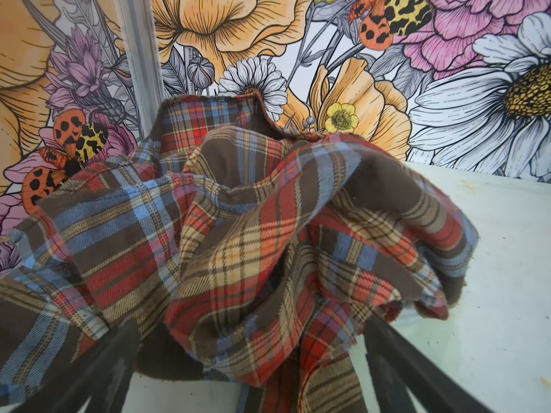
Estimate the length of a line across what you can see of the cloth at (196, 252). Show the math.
Actual span: about 28.7 cm
Endpoints: (19, 251), (470, 256)
Span in the image = sqrt((470 - 19)^2 + (256 - 251)^2) = 451 px
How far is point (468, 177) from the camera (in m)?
0.387
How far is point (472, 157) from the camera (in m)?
0.419
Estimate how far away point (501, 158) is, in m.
0.411
